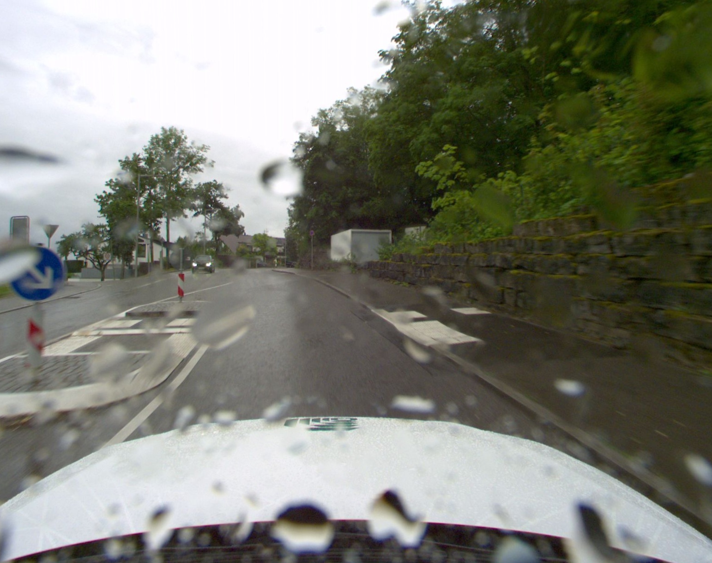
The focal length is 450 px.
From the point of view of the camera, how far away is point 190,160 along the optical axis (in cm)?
4598

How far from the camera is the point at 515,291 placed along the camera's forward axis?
377 inches

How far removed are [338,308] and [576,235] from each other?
530 cm

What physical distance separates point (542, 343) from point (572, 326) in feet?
5.31

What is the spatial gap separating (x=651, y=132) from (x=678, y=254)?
7.94 feet

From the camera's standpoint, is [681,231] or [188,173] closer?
[681,231]

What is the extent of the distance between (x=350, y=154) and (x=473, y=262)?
86.7 feet

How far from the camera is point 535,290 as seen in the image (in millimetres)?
9019

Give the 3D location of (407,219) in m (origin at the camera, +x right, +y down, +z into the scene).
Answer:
(4.08, -5.13, 37.39)

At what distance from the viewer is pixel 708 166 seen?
241 inches

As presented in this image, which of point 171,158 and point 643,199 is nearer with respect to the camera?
point 643,199

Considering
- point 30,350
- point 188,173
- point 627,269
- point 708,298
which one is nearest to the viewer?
point 30,350

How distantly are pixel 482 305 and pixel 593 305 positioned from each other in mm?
3118

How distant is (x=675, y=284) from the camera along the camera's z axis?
6.13 m

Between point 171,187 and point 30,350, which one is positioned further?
point 171,187

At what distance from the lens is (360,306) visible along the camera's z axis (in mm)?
11016

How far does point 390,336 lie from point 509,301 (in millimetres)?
3592

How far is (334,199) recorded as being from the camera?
117 ft

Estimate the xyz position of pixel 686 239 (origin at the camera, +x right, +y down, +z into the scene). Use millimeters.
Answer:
(4218, -555, 6195)

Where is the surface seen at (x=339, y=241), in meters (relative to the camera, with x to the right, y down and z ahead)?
(-1.50, -3.06, 34.38)

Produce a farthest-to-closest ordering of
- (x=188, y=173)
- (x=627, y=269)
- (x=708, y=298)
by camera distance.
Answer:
(x=188, y=173) > (x=627, y=269) > (x=708, y=298)

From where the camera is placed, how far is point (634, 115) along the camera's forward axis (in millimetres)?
7696

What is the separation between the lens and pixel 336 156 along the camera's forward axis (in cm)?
3813
